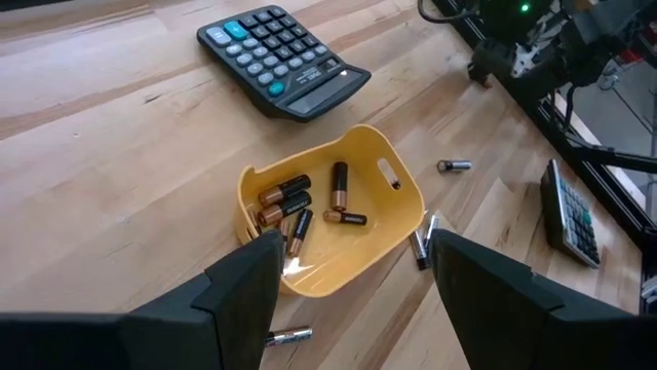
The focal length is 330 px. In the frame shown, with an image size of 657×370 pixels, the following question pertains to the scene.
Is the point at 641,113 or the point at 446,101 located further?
the point at 641,113

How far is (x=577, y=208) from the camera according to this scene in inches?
19.94

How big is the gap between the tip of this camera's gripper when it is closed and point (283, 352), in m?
0.184

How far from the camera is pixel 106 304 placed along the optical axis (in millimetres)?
213

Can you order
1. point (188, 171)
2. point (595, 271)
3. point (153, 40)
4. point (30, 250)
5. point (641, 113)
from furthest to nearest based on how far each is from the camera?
point (641, 113) > point (595, 271) > point (153, 40) > point (188, 171) > point (30, 250)

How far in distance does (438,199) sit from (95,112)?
1.156ft

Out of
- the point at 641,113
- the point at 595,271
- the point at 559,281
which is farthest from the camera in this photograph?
the point at 641,113

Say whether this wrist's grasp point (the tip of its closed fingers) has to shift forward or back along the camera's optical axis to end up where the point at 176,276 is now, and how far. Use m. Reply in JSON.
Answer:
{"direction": "forward", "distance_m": 0.128}

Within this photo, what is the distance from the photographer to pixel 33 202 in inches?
8.46

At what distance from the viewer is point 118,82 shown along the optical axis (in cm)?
27.2

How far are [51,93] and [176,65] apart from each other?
97 mm

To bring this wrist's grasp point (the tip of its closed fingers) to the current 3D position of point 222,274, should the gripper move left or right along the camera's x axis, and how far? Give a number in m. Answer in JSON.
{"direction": "left", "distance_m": 0.034}

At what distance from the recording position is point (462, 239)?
9.6 centimetres

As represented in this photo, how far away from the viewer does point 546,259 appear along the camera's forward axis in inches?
18.03

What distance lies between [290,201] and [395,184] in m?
0.115

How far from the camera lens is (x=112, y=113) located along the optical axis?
260 mm

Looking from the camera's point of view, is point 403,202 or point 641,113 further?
point 641,113

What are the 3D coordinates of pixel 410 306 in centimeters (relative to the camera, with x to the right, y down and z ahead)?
(7.7, 11.5, 32.2)

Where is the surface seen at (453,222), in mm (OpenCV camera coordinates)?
(146, 41, 397)

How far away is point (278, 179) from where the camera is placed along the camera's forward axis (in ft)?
0.949

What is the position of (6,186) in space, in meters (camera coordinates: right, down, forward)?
(-0.209, -0.001, 0.212)

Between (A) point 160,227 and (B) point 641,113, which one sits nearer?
(A) point 160,227

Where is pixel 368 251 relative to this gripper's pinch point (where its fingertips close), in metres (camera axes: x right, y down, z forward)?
(0.022, 0.036, 0.182)

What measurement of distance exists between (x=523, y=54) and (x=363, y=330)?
43.7 cm

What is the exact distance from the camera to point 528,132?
578 mm

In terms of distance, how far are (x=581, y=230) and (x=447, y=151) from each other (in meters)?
0.246

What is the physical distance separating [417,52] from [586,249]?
382mm
